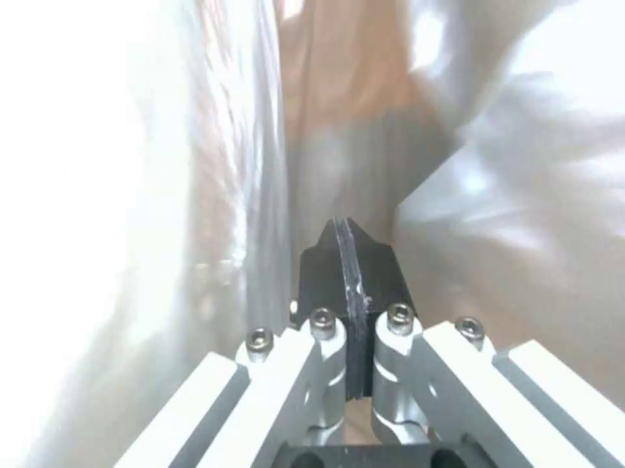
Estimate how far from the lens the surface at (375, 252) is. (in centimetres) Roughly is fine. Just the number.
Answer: 12
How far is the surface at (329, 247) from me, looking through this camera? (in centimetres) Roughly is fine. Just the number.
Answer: 13
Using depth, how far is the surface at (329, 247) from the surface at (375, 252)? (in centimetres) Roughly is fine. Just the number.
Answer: 2
